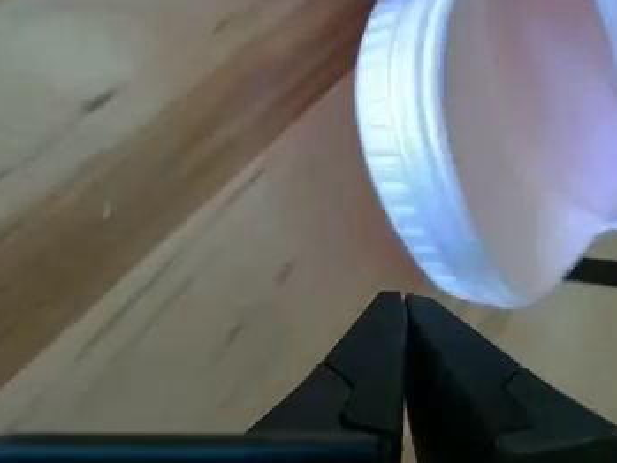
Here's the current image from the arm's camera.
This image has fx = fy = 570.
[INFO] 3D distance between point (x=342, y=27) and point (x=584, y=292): 14.8 cm
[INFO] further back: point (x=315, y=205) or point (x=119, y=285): Point (x=315, y=205)
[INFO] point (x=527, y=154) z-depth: 12.7 cm
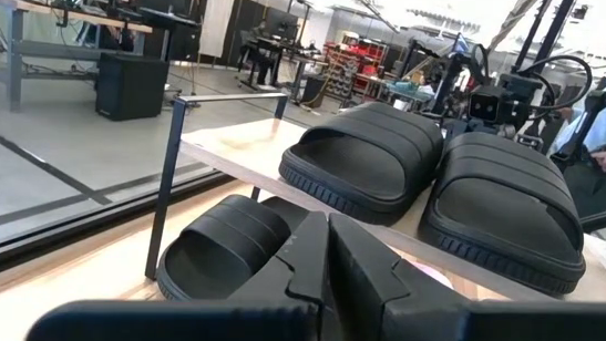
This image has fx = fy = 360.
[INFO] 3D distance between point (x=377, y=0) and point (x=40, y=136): 390.9 cm
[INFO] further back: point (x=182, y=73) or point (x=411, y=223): Point (x=182, y=73)
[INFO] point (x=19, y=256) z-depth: 31.6 cm
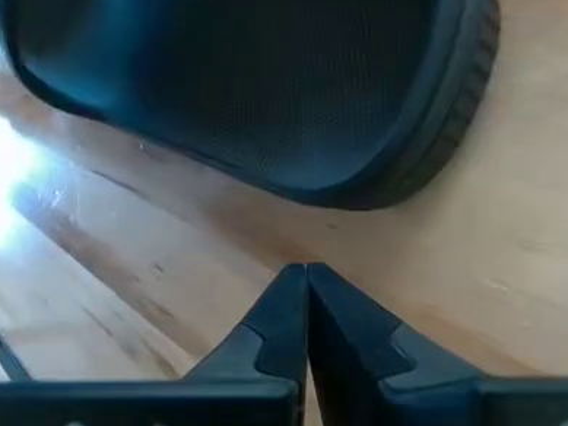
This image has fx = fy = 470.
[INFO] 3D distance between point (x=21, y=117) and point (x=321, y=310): 28.1 cm
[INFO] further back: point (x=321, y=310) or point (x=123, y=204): Point (x=123, y=204)
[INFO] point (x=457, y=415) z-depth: 4.0 cm
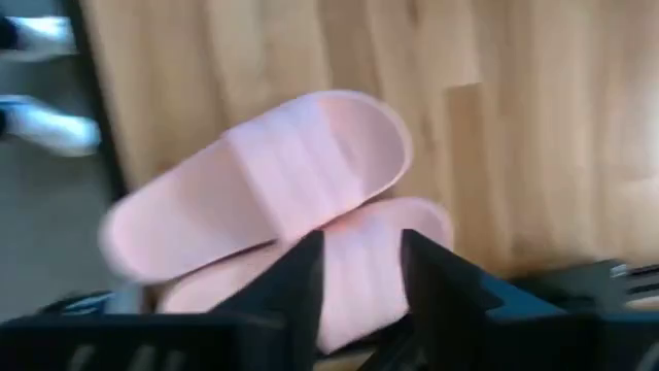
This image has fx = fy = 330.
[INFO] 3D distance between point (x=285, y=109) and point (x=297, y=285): 22.3 cm
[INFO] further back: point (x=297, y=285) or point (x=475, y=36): Point (x=475, y=36)
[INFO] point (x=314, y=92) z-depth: 28.5 cm
